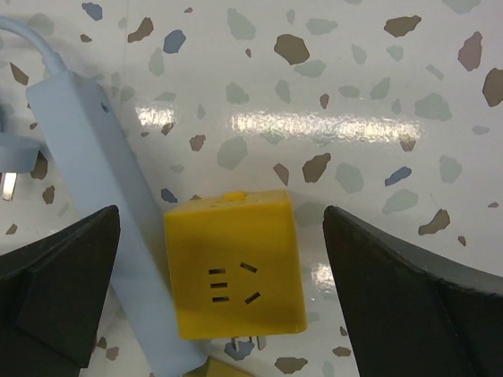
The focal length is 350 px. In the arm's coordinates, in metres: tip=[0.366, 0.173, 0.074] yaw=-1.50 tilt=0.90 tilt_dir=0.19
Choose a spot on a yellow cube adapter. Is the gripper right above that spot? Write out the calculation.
Yellow cube adapter: at (231, 243)
Going straight down, the gripper lands at: (222, 214)
Gap right in the image ≈ 0.003 m
Gap up in the image ≈ -0.012 m
Image right, in the arm's axes = (cos(yaw), sin(yaw)) = (cos(-1.50), sin(-1.50)) = (0.071, -0.997)
Image up, in the arm's axes = (-sin(yaw), cos(yaw)) = (0.997, 0.071)
Move = gap right * image right + gap up * image up = 0.003 * (0.071, -0.997) + (-0.012) * (0.997, 0.071) = (-0.012, -0.004) m
Target = tip + move = (0.366, 0.173) + (-0.012, -0.004) = (0.354, 0.169) m
Distance to move = sqrt((-0.012)^2 + (-0.004)^2) = 0.013 m
Lined up (within 0.02 m)? 0.013 < 0.02, so yes
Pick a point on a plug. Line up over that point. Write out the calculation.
Plug: at (8, 154)
Going straight down, the gripper lands at: (222, 214)
Gap right in the image ≈ -0.122 m
Gap up in the image ≈ 0.029 m
Image right, in the arm's axes = (cos(yaw), sin(yaw)) = (cos(-1.50), sin(-1.50)) = (0.071, -0.997)
Image up, in the arm's axes = (-sin(yaw), cos(yaw)) = (0.997, 0.071)
Move = gap right * image right + gap up * image up = -0.122 * (0.071, -0.997) + 0.029 * (0.997, 0.071) = (0.020, 0.124) m
Target = tip + move = (0.366, 0.173) + (0.020, 0.124) = (0.386, 0.297) m
Distance to move = sqrt(0.020^2 + 0.124^2) = 0.126 m
Lined up before the move (within 0.02 m)? 0.126 >= 0.02, so no
